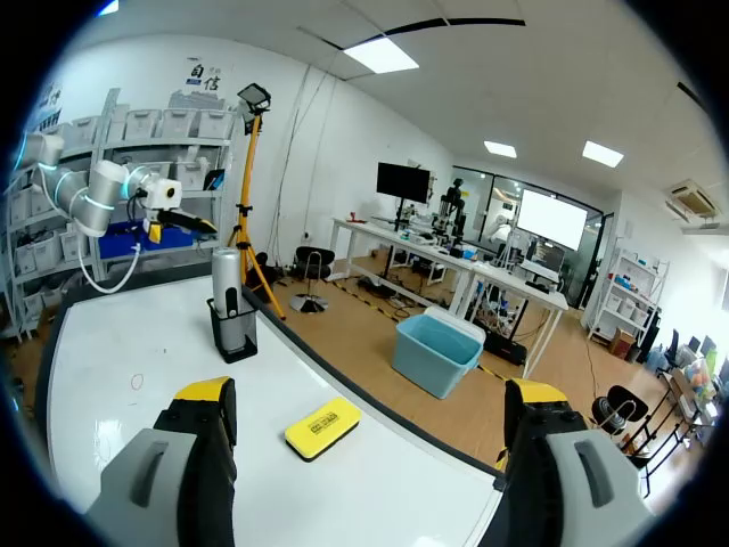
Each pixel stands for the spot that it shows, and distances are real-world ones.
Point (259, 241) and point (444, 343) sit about 7.2ft from each other.
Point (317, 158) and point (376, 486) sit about 10.1ft from each other.
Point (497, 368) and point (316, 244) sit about 8.6ft from each other.
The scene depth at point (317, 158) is 8.8ft.
